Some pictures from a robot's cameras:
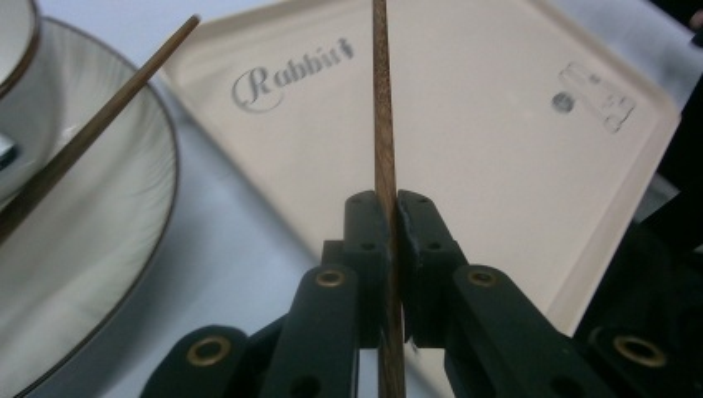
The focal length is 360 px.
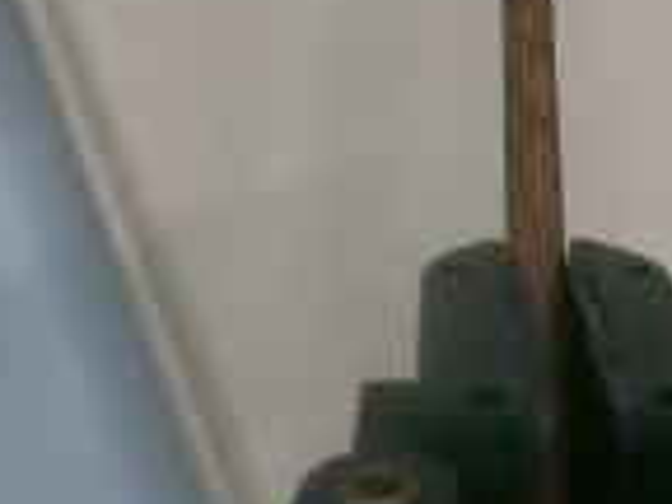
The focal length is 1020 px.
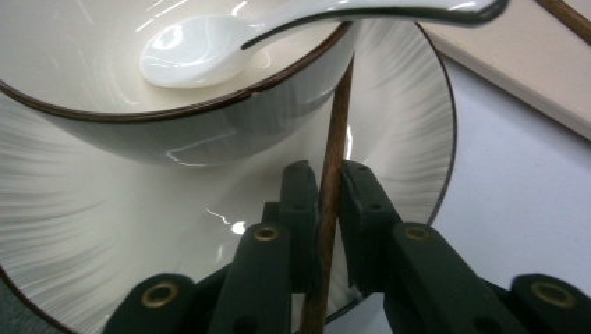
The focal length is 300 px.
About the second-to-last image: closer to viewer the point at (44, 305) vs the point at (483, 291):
the point at (483, 291)
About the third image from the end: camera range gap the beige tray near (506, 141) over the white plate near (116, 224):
0.11 m
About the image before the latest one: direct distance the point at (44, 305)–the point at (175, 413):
0.02 m
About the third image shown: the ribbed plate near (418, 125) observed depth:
0.12 m
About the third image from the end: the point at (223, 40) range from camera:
0.22 m
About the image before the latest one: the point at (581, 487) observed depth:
0.09 m
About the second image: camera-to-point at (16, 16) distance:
0.16 m
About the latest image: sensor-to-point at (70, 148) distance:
0.14 m
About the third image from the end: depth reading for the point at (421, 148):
0.23 m
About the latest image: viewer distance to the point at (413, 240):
0.07 m
